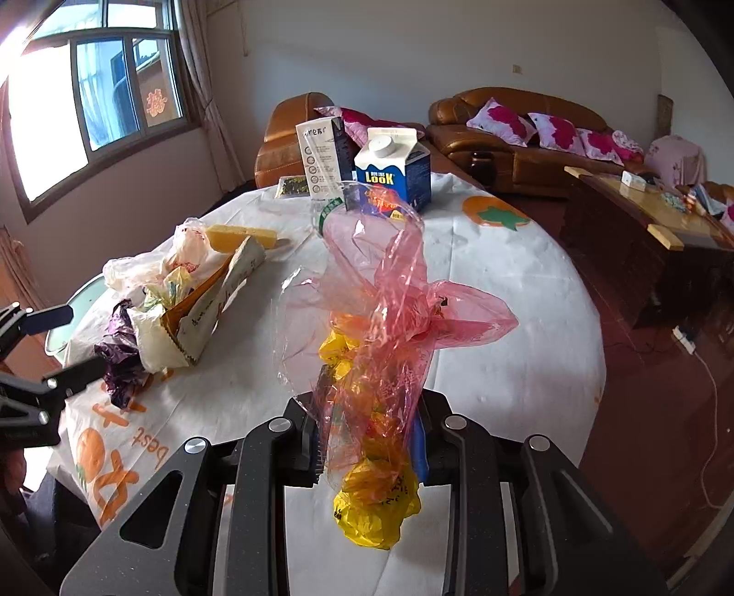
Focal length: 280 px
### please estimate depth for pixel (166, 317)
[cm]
Approximately 18.3 cm.

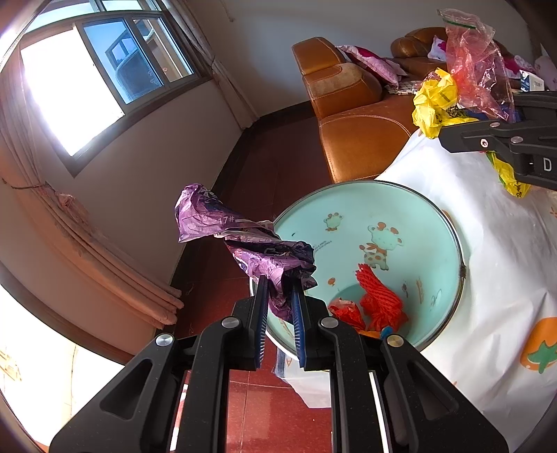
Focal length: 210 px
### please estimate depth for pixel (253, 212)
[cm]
Approximately 139.4 cm.

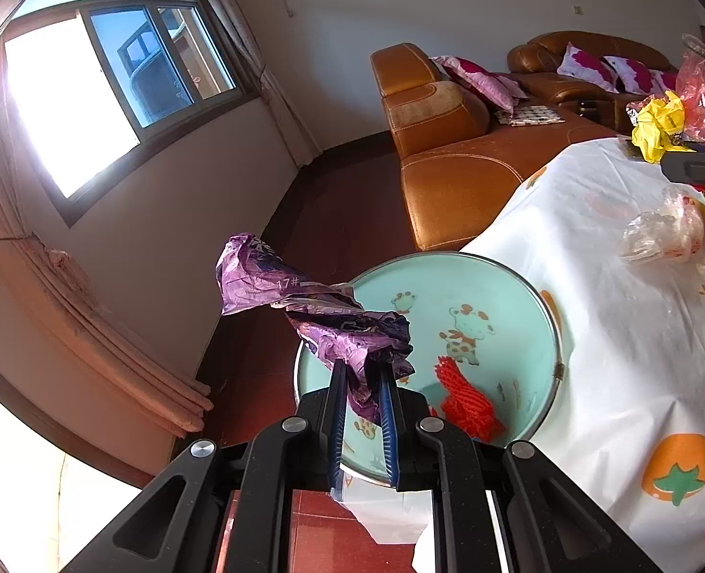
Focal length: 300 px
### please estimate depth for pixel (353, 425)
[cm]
Approximately 30.8 cm.

